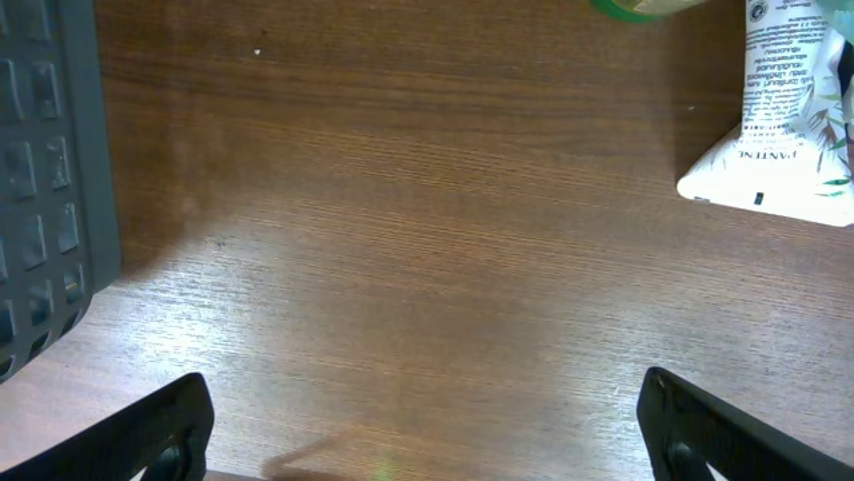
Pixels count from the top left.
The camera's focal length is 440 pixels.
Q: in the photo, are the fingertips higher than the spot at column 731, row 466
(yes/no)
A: yes
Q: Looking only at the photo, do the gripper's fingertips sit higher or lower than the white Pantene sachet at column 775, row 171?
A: lower
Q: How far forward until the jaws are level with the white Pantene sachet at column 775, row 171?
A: 0.124 meters
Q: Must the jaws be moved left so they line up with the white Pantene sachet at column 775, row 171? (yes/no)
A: no
